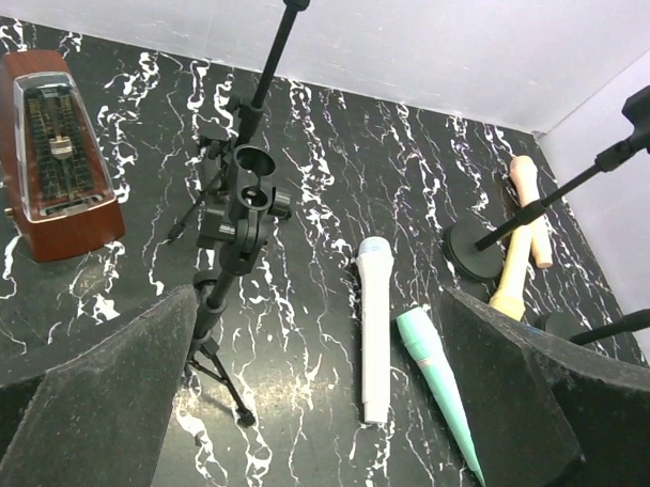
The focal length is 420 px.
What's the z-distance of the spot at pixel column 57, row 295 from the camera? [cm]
About 41.3 cm
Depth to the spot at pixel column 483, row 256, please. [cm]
About 67.3 cm
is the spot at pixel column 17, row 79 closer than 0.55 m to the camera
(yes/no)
Yes
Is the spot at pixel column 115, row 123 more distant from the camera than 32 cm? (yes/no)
Yes
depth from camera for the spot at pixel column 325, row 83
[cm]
About 74.2 cm
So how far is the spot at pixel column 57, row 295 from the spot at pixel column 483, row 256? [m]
About 0.585 m
